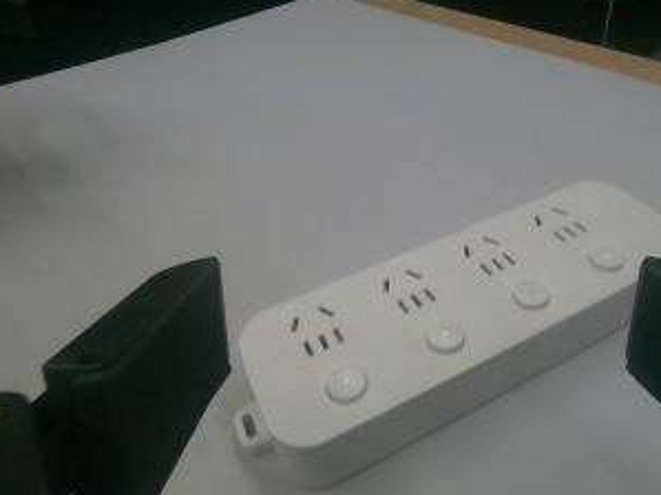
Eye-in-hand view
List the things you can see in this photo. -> A white power strip, a pale tabletop with a light brown edge, and two dark gripper jaws are in view.
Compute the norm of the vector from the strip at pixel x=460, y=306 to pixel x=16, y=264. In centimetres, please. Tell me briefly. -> Estimated: 26.1 cm.
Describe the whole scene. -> A pale work surface fills most of the slightly dim, blurry view, with a dark background beyond its far edge. A white power strip lies diagonally across the lower right, its top showing a row of sockets with a round button beside each. Dark gripper jaws reach in from the left and right sides.
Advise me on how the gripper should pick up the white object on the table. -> Close the jaws on its plain long sides, keeping clear of the buttons and slots on top.
